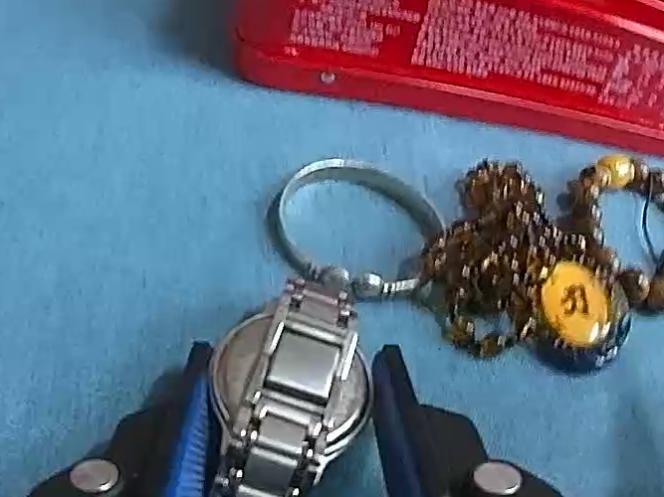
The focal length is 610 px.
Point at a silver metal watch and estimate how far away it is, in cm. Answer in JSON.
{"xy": [284, 420], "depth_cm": 9.9}
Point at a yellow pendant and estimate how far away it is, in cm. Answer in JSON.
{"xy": [577, 303], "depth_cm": 15.5}
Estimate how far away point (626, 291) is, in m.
0.17
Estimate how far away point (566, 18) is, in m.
0.20
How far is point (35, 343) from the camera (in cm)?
12.5
